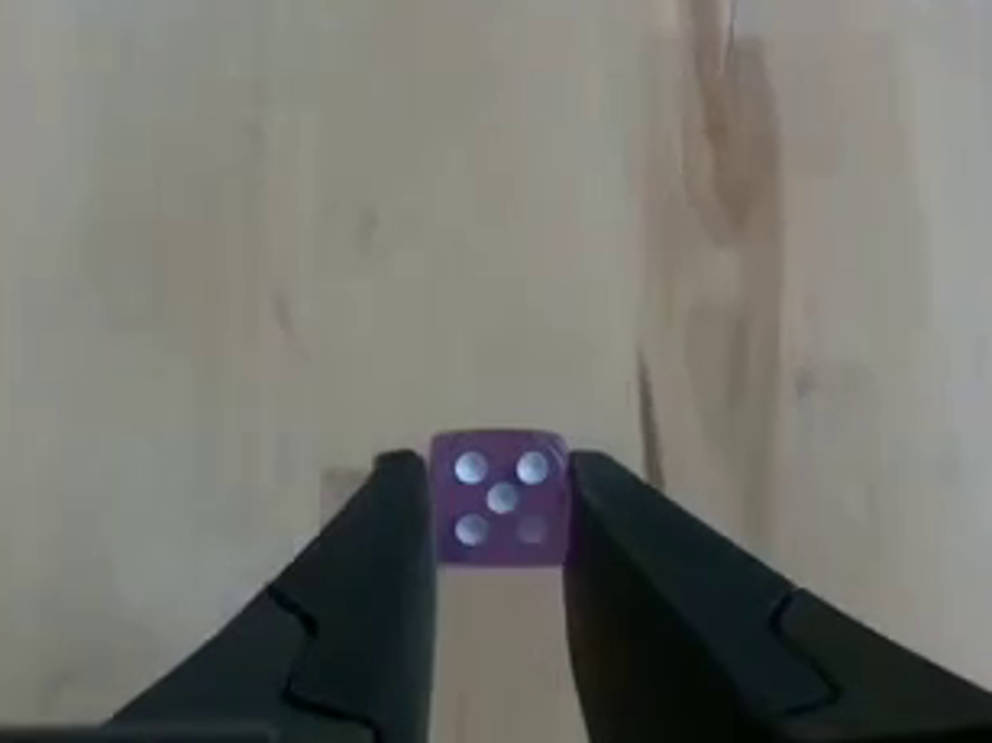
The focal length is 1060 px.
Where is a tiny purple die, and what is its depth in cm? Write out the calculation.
Location: (499, 470)
Edges: (500, 431), (500, 566)
Apparent size = 566 - 431 = 135 px
Physical size ≈ 1.4 cm
Distance from the camera = focal length * physical size / apparent size = 1060 * 1.4 / 135 = 11.0 cm
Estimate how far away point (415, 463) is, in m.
0.104
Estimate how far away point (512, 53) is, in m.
0.157
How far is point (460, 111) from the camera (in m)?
0.155
